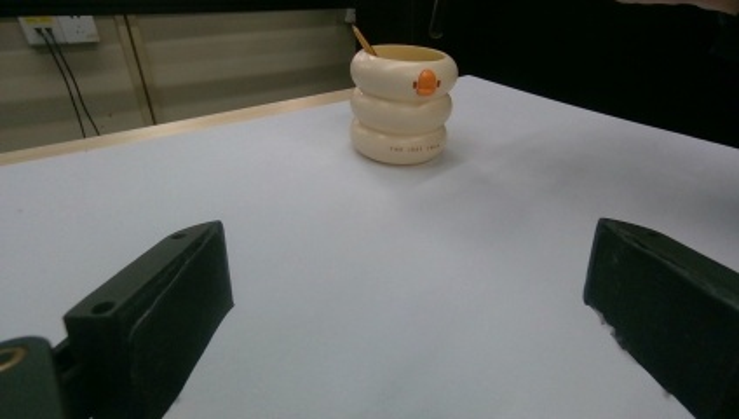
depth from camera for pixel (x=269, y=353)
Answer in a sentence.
Pixel (x=269, y=353) is at a depth of 0.194 m.
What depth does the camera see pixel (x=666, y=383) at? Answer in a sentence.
From the lens, pixel (x=666, y=383) is about 0.066 m away.
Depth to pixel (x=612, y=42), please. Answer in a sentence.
From the lens, pixel (x=612, y=42) is about 0.877 m away.
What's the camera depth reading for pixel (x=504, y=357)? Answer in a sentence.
The distance from the camera to pixel (x=504, y=357) comes out to 0.200 m.
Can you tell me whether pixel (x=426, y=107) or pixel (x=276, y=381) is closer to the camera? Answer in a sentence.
In the depth comparison of pixel (x=426, y=107) and pixel (x=276, y=381), the closer one is pixel (x=276, y=381).
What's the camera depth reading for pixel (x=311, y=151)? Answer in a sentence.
From the viewpoint of this photo, pixel (x=311, y=151) is 0.399 m away.
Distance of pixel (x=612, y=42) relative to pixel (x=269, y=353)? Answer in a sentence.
The vector from pixel (x=269, y=353) to pixel (x=612, y=42) has a length of 1.033 m.
